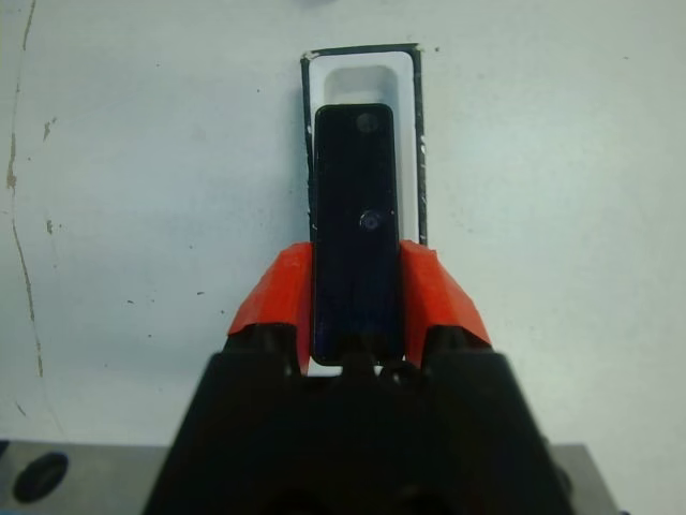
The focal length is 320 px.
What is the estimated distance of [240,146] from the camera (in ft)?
0.496

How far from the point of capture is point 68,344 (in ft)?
0.532

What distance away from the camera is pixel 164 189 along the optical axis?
15.5 centimetres

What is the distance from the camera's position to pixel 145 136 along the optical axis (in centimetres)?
15.4

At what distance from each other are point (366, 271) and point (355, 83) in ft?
0.265

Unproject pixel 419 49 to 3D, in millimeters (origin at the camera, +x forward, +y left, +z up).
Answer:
(125, -26, 89)

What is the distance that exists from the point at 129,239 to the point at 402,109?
142 millimetres

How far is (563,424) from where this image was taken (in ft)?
0.492

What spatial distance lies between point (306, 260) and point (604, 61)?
0.161 metres

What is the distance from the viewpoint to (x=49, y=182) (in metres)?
0.157

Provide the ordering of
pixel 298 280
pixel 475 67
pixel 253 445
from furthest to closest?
pixel 475 67
pixel 298 280
pixel 253 445

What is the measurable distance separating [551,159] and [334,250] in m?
0.111

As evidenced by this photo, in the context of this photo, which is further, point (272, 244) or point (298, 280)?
point (272, 244)

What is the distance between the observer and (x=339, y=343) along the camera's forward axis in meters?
0.107

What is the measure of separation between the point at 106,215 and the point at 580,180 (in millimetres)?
225

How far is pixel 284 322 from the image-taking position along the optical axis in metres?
0.078

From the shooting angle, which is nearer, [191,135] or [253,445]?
[253,445]

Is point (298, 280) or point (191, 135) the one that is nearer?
point (298, 280)

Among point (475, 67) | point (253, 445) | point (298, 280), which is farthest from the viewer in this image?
point (475, 67)

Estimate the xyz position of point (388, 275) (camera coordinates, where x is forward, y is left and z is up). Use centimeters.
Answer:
(10.9, -1.2, 0.1)

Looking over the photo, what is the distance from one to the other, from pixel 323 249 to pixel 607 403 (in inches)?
5.96

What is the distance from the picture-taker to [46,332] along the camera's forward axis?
16.2cm

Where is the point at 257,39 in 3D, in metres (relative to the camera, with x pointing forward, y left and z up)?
(0.148, 0.045, 0.111)
